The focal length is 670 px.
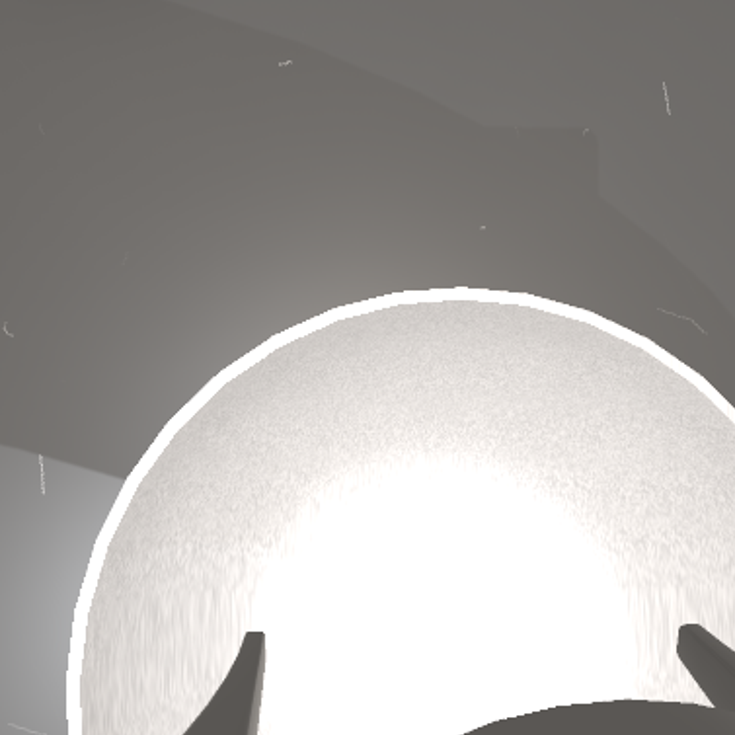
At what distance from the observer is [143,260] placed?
21.9 centimetres

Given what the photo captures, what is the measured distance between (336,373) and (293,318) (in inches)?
1.54

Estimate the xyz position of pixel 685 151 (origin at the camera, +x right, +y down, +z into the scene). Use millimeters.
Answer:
(111, -76, 246)

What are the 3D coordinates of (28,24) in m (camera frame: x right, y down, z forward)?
(-0.116, -0.117, 0.225)

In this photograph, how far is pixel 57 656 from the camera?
0.657 ft

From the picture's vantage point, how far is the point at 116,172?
0.729ft

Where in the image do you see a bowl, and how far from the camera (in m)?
[435,548], 0.214 m

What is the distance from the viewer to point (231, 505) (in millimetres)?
194

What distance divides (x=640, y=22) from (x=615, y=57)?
0.055 ft

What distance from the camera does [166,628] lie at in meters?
0.182

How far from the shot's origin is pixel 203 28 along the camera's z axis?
0.762 feet

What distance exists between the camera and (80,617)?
15.1cm

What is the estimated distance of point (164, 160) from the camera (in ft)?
0.737
